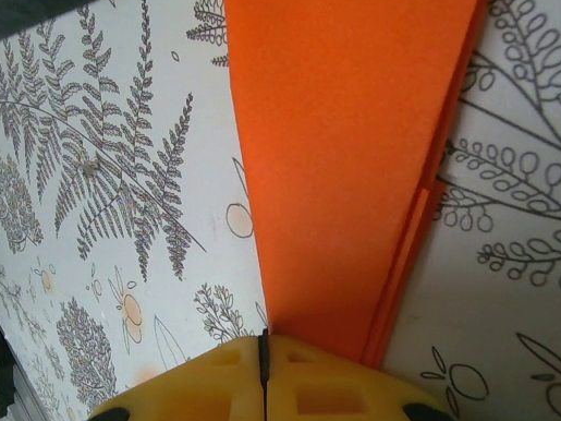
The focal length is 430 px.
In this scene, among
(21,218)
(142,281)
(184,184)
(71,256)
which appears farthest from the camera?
(21,218)

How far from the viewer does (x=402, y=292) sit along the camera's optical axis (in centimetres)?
7.1

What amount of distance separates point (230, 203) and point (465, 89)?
54 mm

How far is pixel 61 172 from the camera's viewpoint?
155 millimetres

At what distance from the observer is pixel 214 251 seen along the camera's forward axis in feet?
0.338

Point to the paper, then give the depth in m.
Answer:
(344, 130), 0.069 m

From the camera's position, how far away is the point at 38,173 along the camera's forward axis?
0.561 ft

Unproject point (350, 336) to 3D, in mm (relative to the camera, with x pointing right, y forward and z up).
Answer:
(13, 79, -23)

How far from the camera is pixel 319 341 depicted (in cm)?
8.4

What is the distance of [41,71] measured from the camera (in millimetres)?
148

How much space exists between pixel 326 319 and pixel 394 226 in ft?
0.079

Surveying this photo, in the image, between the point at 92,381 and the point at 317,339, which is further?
the point at 92,381

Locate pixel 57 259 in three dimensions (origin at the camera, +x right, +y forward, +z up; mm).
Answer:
(-95, 177, -21)

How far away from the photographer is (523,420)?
0.208ft

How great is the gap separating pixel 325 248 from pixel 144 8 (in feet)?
0.240

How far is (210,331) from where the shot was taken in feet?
0.366

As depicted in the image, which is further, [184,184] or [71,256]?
[71,256]

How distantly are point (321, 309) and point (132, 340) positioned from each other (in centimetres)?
9.1
